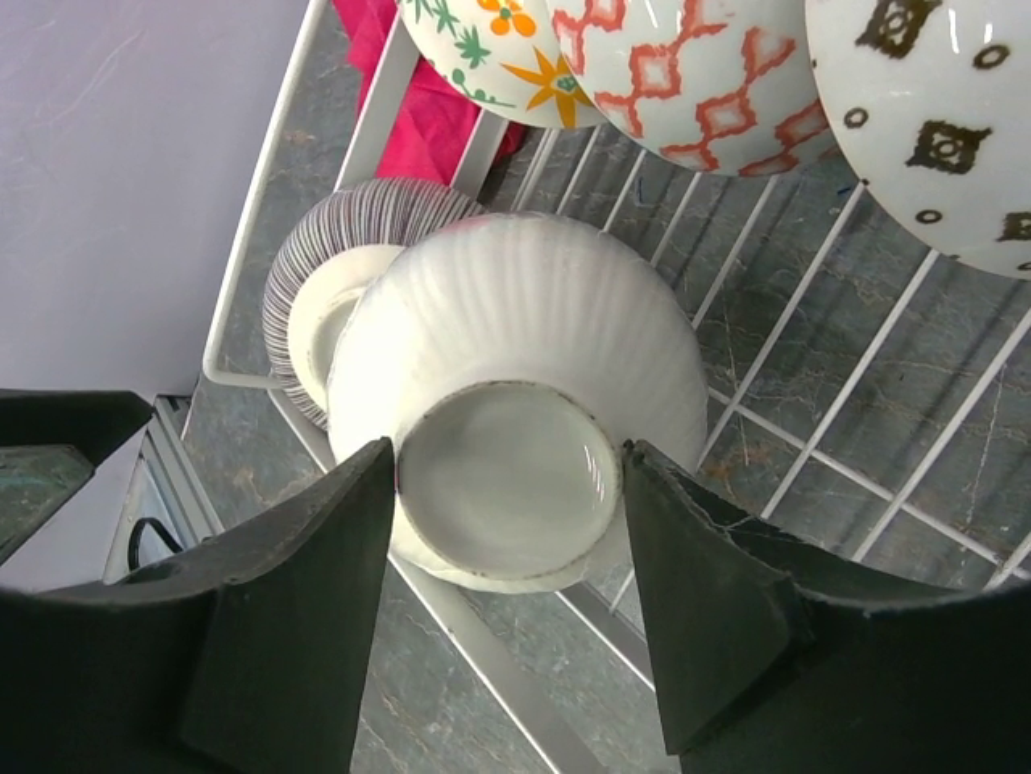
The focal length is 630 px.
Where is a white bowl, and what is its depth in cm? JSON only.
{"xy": [517, 347], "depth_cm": 14.9}
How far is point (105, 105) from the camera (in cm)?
50.3
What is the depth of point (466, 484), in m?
0.150
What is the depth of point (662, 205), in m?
0.272
